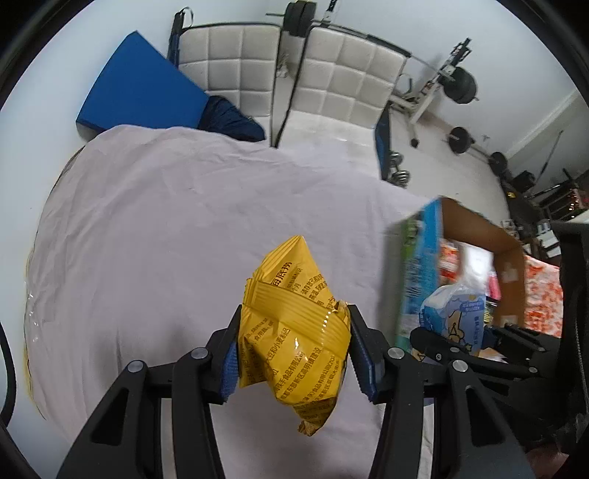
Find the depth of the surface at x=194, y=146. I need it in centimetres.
35 cm
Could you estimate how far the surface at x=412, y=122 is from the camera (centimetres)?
147 cm
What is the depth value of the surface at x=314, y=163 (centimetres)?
39 cm
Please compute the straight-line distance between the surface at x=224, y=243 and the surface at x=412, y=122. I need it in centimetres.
183 cm
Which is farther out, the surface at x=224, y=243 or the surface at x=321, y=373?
the surface at x=224, y=243
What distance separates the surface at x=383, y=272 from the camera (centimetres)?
35 cm
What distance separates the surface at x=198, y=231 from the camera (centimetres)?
31 cm
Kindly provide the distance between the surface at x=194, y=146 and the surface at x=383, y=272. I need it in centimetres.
39 cm
